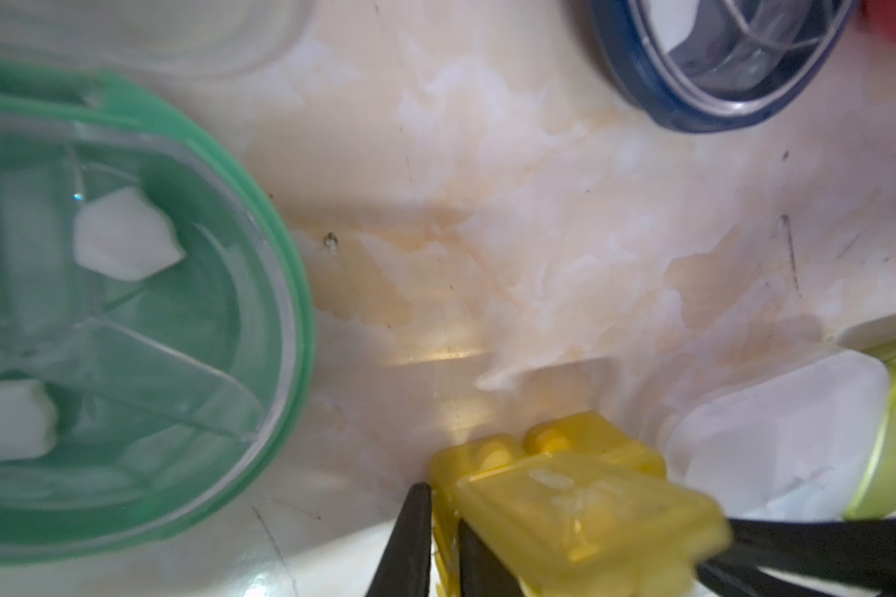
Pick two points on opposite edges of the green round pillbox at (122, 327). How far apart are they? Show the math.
True size ≈ 6.7 cm
Edge pixels: (122, 82), (122, 548)
Size in the image = 548 − 82 = 466 px
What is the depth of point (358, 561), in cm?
9.7
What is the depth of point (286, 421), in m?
0.06
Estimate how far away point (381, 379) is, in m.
0.09
